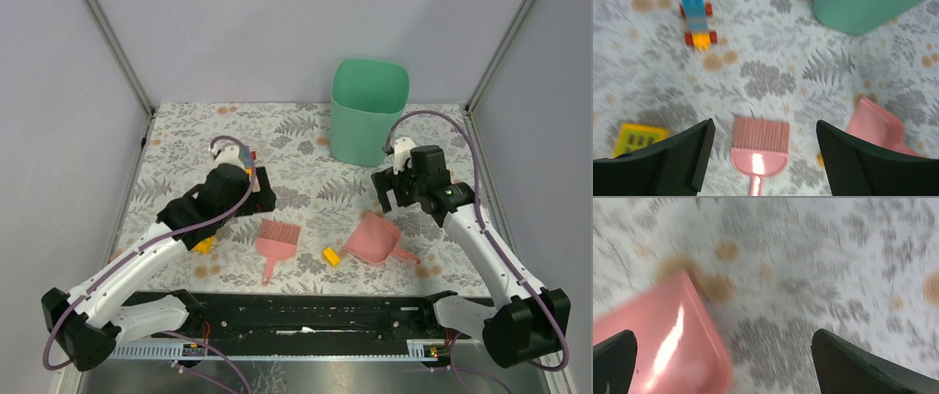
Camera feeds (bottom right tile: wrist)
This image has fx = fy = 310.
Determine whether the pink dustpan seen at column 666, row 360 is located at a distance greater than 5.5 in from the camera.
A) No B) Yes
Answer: B) Yes
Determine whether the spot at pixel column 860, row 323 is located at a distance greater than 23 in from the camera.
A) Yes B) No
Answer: B) No
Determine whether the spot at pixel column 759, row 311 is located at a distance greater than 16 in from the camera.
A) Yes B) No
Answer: B) No
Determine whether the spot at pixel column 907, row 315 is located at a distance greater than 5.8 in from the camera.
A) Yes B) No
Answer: A) Yes
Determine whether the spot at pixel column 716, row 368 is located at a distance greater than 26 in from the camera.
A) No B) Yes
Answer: A) No
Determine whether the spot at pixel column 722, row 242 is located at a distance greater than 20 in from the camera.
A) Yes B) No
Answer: B) No
